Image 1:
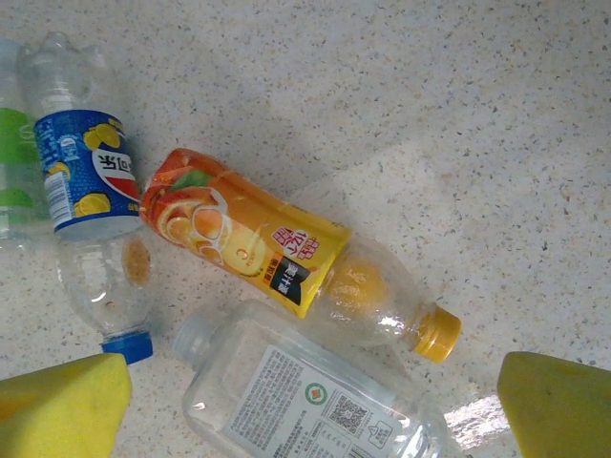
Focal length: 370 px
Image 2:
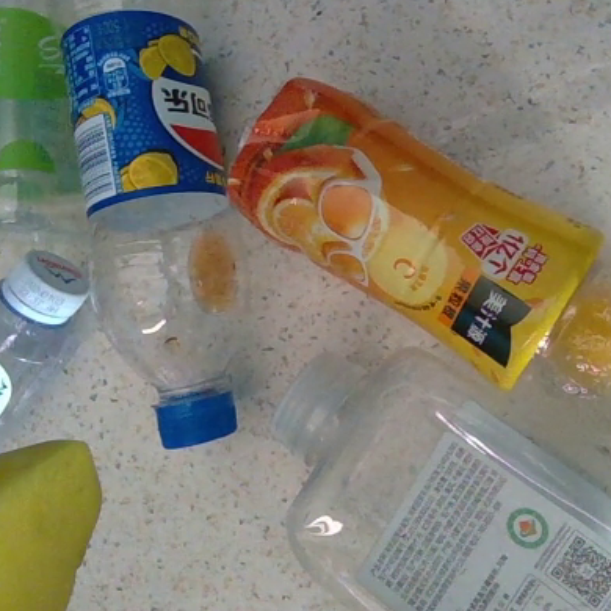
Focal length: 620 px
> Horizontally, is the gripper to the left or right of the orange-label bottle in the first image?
right
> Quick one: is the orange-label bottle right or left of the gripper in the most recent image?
right
